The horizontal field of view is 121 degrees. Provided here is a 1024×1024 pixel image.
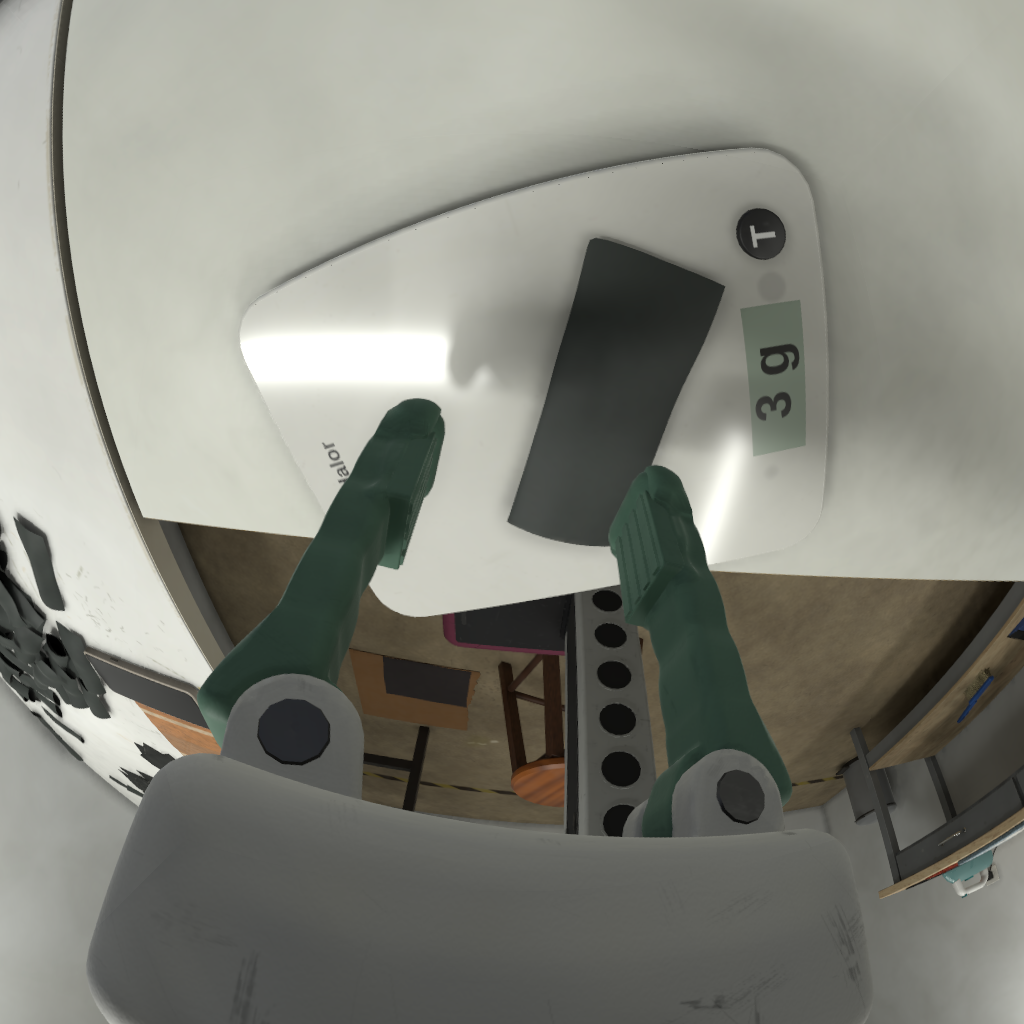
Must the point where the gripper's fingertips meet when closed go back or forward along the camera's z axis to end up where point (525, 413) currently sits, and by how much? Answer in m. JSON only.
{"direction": "forward", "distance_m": 0.037}

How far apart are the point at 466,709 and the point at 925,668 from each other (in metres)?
1.969

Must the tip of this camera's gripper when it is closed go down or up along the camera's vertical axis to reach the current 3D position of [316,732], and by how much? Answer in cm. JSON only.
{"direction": "down", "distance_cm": 3.6}

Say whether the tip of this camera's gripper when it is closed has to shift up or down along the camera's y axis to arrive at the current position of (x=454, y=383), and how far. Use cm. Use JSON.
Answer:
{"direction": "up", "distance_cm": 3.7}

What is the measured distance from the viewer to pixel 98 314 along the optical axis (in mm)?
167

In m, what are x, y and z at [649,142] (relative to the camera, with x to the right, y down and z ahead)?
(0.047, -0.126, 0.127)

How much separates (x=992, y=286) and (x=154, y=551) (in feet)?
1.670

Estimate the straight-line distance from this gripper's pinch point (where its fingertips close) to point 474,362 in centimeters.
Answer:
5.4

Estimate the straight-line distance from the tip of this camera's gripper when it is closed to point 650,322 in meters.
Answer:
0.066

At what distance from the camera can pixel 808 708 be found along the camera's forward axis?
63.57 inches

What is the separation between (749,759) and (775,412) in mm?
140

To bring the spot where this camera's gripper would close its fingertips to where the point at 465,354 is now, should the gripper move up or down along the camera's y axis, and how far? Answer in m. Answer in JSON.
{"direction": "up", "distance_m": 0.046}

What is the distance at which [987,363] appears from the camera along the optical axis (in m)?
0.148

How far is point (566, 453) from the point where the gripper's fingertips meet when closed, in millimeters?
42

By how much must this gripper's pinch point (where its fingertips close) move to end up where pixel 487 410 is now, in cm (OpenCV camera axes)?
(-1.5, -2.8, 3.8)

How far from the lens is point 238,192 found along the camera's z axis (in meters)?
0.140

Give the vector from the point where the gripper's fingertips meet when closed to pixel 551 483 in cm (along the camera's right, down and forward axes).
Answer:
(0.9, -0.2, 4.5)

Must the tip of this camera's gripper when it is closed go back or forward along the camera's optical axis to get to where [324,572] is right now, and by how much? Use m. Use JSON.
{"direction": "back", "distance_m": 0.059}

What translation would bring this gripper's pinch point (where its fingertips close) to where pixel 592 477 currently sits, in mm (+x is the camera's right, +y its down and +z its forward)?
(24, -4, 42)

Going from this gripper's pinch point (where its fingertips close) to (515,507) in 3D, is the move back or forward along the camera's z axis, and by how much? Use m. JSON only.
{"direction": "forward", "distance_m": 0.053}
